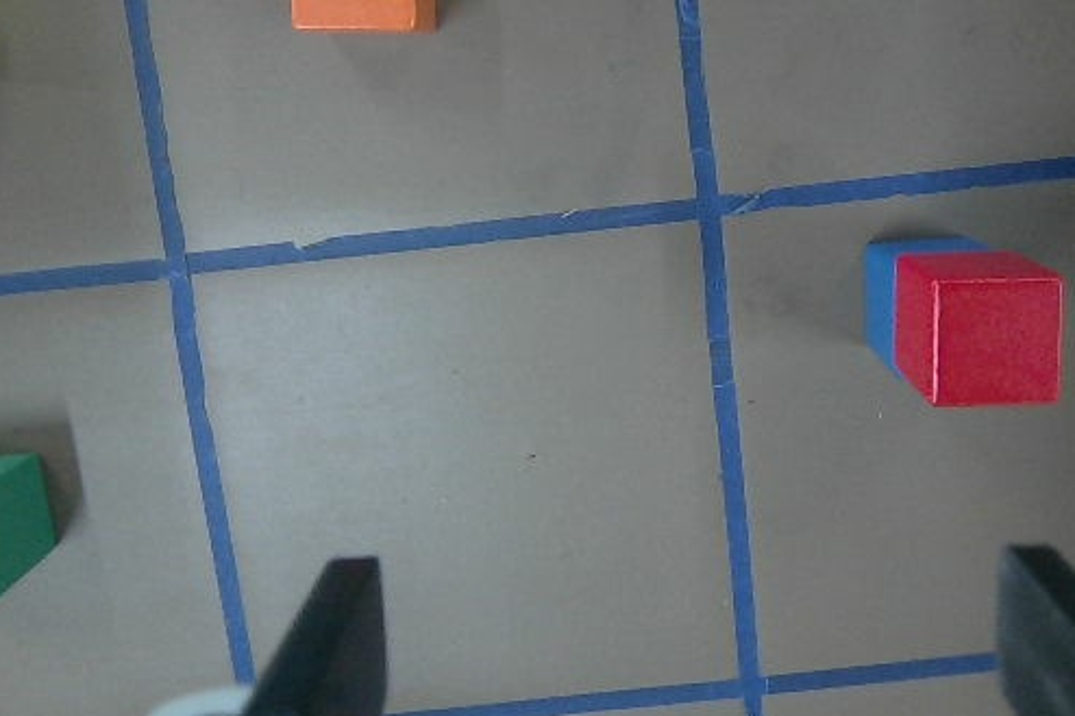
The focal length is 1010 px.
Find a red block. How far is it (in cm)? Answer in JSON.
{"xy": [980, 316], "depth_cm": 36.6}
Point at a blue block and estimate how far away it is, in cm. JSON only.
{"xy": [882, 253], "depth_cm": 44.8}
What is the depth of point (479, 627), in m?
0.494
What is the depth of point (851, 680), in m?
0.498
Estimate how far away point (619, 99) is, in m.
0.457
